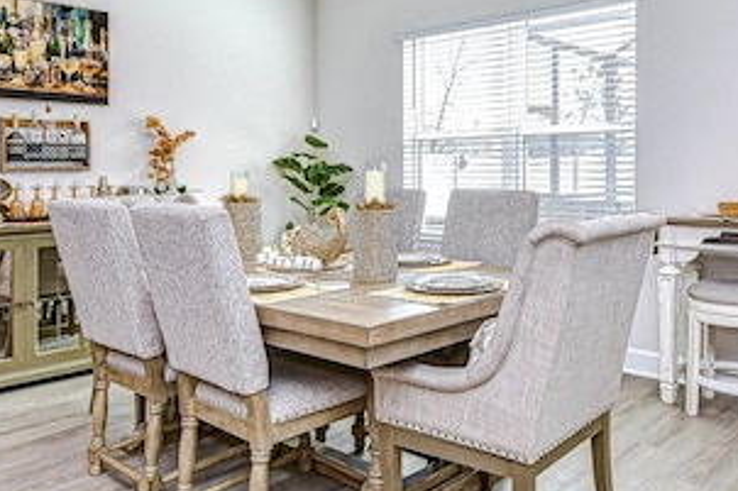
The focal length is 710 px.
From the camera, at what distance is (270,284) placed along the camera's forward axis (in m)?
2.42

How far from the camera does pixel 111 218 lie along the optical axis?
94.1 inches

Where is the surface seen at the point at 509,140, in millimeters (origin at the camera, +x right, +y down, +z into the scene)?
(903, -677, 4413)

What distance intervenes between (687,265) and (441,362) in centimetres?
141

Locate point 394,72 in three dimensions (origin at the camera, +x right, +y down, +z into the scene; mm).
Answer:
(195, -1271, 5049)

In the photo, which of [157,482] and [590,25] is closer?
[157,482]

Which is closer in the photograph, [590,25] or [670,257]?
[670,257]

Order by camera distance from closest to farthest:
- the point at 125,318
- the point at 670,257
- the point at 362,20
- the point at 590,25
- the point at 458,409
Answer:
the point at 458,409
the point at 125,318
the point at 670,257
the point at 590,25
the point at 362,20

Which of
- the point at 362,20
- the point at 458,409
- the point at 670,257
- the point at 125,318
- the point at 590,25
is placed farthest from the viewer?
the point at 362,20

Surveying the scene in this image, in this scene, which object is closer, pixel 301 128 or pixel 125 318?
pixel 125 318

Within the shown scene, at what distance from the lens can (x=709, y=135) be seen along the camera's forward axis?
11.2 feet

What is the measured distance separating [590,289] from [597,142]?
2.42 metres

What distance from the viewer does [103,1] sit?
4.43 metres

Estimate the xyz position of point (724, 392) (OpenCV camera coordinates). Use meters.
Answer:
(1.67, 0.67, 3.30)

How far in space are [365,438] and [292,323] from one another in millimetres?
1079

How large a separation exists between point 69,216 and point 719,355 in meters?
3.02

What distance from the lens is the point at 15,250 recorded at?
3896 millimetres

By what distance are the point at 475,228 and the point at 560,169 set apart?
1166 millimetres

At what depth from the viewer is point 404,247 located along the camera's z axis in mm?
3547

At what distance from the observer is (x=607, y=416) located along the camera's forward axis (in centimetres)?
216

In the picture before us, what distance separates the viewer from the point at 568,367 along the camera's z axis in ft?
5.92

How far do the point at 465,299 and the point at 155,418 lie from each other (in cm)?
114

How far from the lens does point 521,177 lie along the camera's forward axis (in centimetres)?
436
